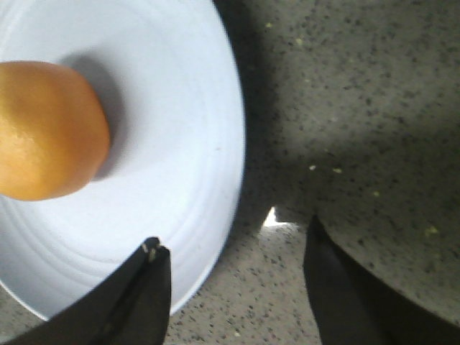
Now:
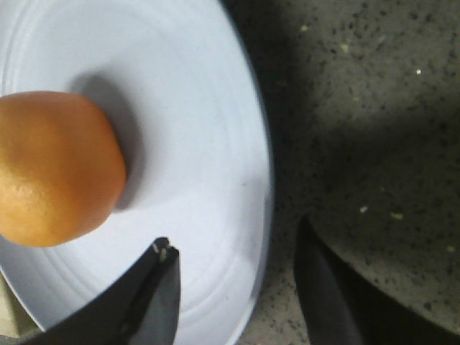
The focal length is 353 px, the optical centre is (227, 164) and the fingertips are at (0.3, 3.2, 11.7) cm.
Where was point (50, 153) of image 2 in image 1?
[51, 108]
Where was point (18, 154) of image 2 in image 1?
[20, 106]
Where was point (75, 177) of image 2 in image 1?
[71, 132]
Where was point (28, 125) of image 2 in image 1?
[30, 84]
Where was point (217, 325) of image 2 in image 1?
[190, 270]
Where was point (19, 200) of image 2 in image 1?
[19, 146]
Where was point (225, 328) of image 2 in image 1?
[195, 272]
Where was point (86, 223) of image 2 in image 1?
[73, 180]
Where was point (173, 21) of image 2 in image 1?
[161, 13]
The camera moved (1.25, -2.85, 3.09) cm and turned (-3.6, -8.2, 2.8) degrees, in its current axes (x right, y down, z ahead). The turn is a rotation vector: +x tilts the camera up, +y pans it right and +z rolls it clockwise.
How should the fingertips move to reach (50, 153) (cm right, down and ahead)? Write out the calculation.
Match in image 1: (51, 108)
Lens distortion: small
With the camera's turn undone = (51, 108) rotated by (3.6, 8.2, -2.8) degrees = (106, 96)
Disparity in y = 96 − 153 = -57 px
Pixels from centre = 96 − 164 = -68 px
Depth = (focal length × move down − pixels from centre × move ahead) ÷ disparity = (353 × (-2.85) − (-68) × 3.09) ÷ (-57) = (-1006.05 − (-210.12)) ÷ (-57) = -795.93 ÷ (-57) = 14.0 cm
Right of the camera = (x − centre x) × depth ÷ focal length = (50 − 227) × 14.0 ÷ 353 = -7.0 cm
Down from the camera = (y − centre y) × depth ÷ focal length = (153 − 164) × 14.0 ÷ 353 = -0.4 cm
From the fingertips = (right, down, depth) − fingertips = (-7.0, -0.4, 14.0) − (0.3, 3.2, 11.7) = (-7.3, -3.6, 2.3) cm
Between the fingers? no
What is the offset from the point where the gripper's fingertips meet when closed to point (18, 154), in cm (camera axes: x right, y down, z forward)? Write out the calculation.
Match in image 1: (20, 106)
Lens distortion: small
With the camera's turn undone = (20, 106) rotated by (3.6, 8.2, -2.8) degrees = (78, 96)
Disparity in x = 78 − 18 = 60 px
Pixels from centre = 78 − 227 = -149 px
Depth = (focal length × move right − pixels from centre × move ahead) ÷ disparity = (353 × 1.25 − (-149) × 3.09) ÷ 60 = (441.25 − (-460.41)) ÷ 60 = 901.66 ÷ 60 = 15.0 cm
Right of the camera = (x − centre x) × depth ÷ focal length = (18 − 227) × 15.0 ÷ 353 = -8.9 cm
Down from the camera = (y − centre y) × depth ÷ focal length = (154 − 164) × 15.0 ÷ 353 = -0.4 cm
From the fingertips = (right, down, depth) − fingertips = (-8.9, -0.4, 15.0) − (0.3, 3.2, 11.7) = (-9.2, -3.6, 3.3) cm
Between the fingers? no
